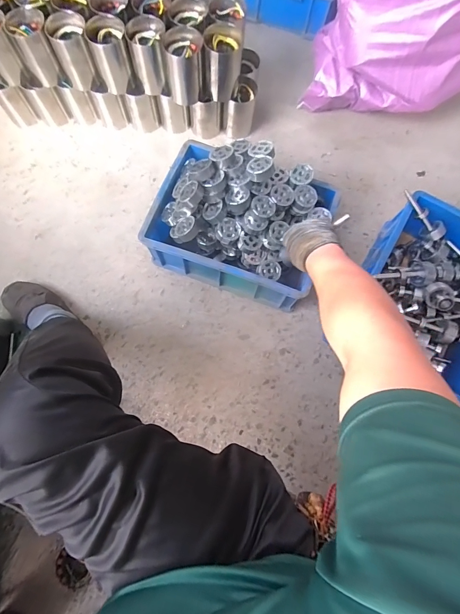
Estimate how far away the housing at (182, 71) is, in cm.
82.5
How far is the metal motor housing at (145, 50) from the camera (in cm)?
81.8
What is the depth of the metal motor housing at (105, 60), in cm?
83.4
